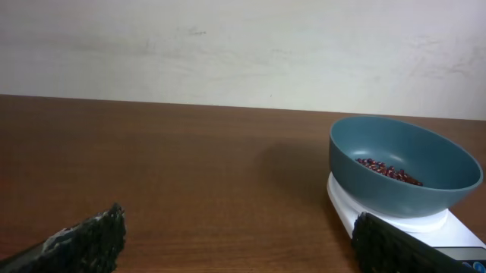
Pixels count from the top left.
Could you estimate how far the bowl at pixel (402, 164) is from the fingertips of the gripper?
A: 75.1cm
B: 154.1cm
C: 36.6cm
C
